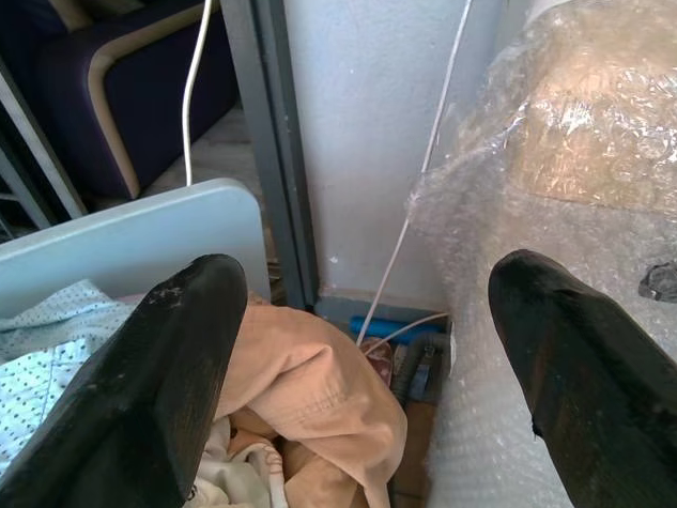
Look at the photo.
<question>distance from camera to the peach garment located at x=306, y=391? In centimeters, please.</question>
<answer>25.0 centimeters</answer>
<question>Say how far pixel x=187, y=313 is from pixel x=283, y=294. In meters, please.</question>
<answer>0.950 meters</answer>
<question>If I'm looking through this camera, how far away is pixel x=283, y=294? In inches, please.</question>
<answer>39.8 inches</answer>
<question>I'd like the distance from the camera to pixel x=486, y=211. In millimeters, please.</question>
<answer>187 millimeters</answer>
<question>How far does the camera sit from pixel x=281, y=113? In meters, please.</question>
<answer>0.740 meters</answer>
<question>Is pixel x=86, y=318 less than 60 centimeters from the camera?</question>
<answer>Yes</answer>
